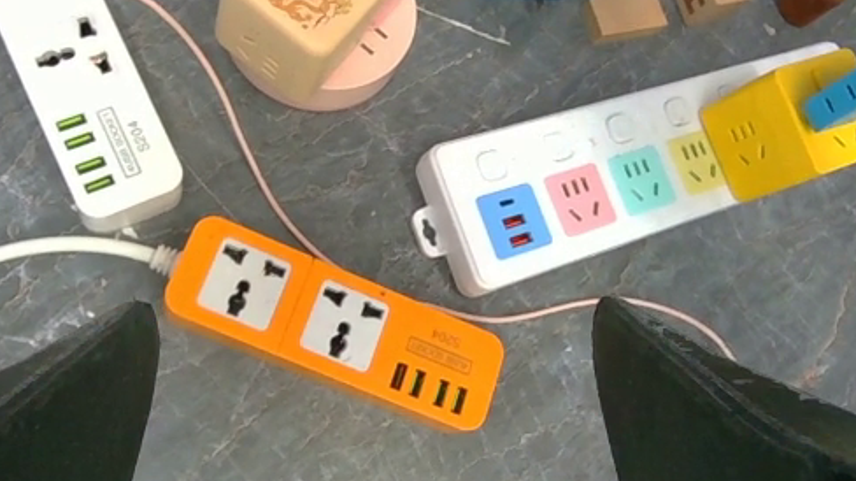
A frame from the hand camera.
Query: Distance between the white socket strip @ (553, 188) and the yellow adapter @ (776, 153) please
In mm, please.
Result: 118 millimeters.
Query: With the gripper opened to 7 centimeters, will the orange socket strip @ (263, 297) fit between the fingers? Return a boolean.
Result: True
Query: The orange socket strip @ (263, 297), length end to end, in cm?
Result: 15.8 centimeters.
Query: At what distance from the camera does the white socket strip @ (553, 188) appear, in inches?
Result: 15.7 inches.
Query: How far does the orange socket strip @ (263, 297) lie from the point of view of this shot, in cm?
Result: 34.2 centimeters.
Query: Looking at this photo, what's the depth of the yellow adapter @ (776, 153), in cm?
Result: 39.6 centimeters.
